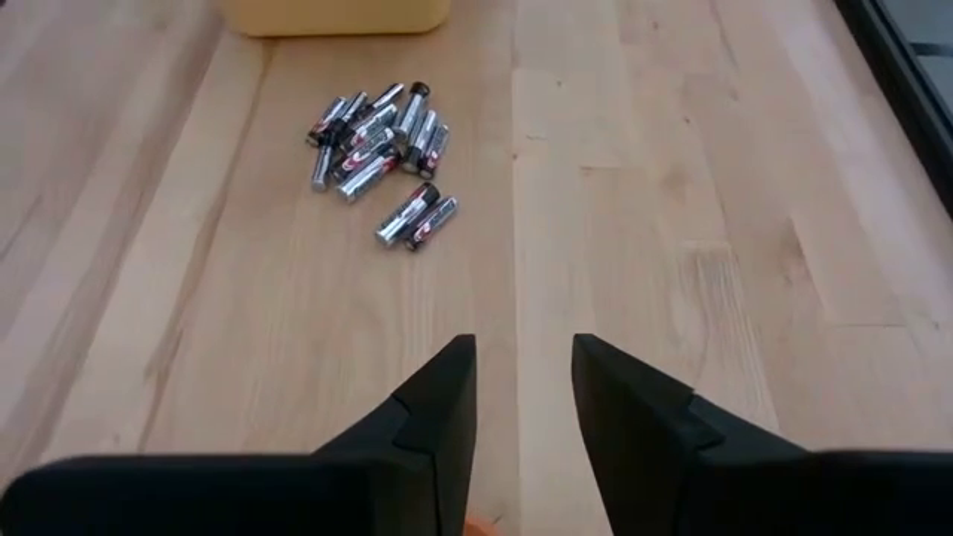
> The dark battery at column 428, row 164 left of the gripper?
yes
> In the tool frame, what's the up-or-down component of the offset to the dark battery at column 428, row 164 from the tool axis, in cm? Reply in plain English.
About 1.0 cm up.
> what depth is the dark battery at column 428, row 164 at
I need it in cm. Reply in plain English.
31.9 cm from the camera.
